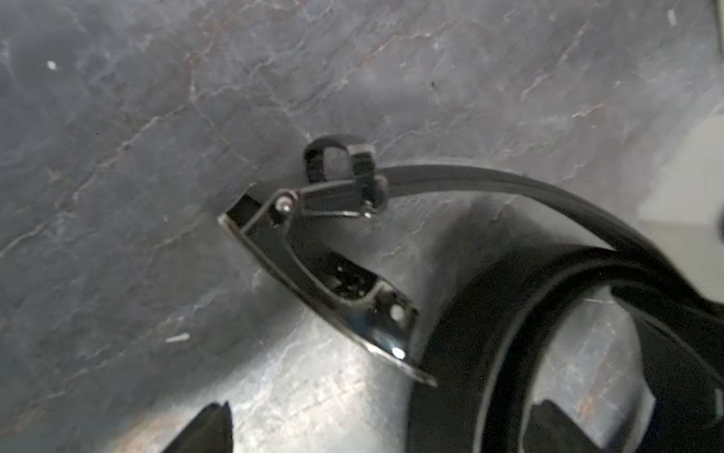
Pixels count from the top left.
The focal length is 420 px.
**Question:** Depth to the spot at pixel [406, 69], please. Answer in cm. Answer in JSON.
**Answer:** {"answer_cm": 14.5}

**Question:** camera to the spot at pixel [690, 165] distance pls
Answer in cm. Answer in JSON.
**Answer:** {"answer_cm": 9.6}

**Question:** How far away does the spot at pixel [316, 182] sit from the point where this was shot (cm)? Answer in JSON.
**Answer:** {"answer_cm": 13.1}

**Question:** Is the spot at pixel [587, 333] or is the spot at pixel [711, 56] the farther one from the camera? Answer in JSON.
**Answer:** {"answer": "spot at pixel [711, 56]"}

**Question:** Camera distance of the spot at pixel [474, 108] (cm)? Answer in JSON.
**Answer:** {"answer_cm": 16.0}

**Question:** Let me know the depth of the spot at pixel [651, 27]. Answer in cm. Answer in JSON.
**Answer:** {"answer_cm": 20.7}

